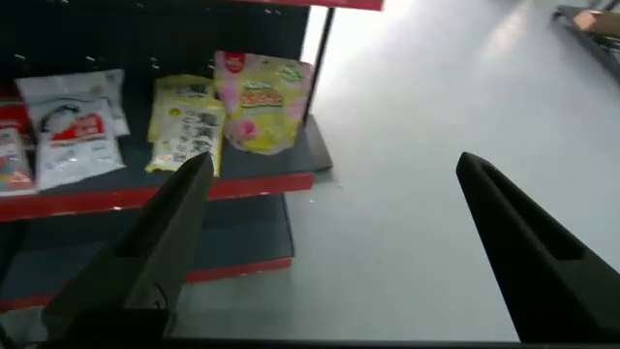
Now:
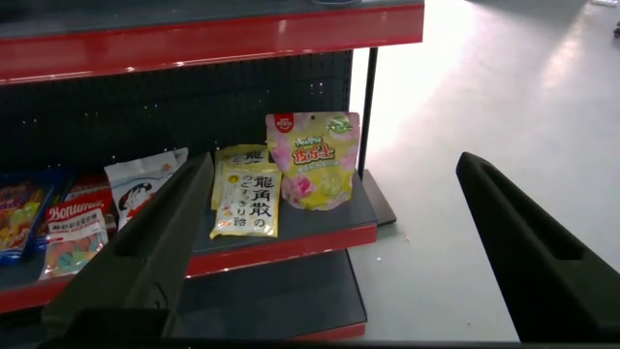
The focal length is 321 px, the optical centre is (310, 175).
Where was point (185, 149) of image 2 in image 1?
[120, 71]
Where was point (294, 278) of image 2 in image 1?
[229, 213]
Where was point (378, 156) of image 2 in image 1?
[323, 102]
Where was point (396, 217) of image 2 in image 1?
[333, 164]
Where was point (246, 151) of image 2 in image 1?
[190, 83]
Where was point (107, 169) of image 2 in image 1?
[19, 81]
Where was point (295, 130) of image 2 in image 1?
[245, 72]
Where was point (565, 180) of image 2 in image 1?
[481, 147]
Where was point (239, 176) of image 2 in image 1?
[181, 110]
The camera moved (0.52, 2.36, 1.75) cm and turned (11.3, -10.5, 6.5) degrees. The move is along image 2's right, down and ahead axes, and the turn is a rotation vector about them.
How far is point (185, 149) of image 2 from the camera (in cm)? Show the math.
Same point in image 1: (120, 71)
Lens distortion: small
Without the rotation = (120, 71) rotated by (-11.3, 10.5, -6.5) degrees = (192, 159)
Shift in y = 159 - 149 = 10 px
Pixels from centre = 159 - 175 = -16 px
Depth = (focal length × move down - pixels from centre × move ahead) / shift = (321 × 2.36 - (-16) × 1.75) / 10 = (757.56 - (-28)) / 10 = 785.56 / 10 = 78.6 cm
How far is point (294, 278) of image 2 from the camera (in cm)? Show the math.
Same point in image 1: (229, 213)
Lens distortion: small
Without the rotation = (229, 213) rotated by (-11.3, 10.5, -6.5) degrees = (296, 284)
Shift in y = 284 - 278 = 6 px, too small to triangulate
Estimated depth ≈ 98.8 cm
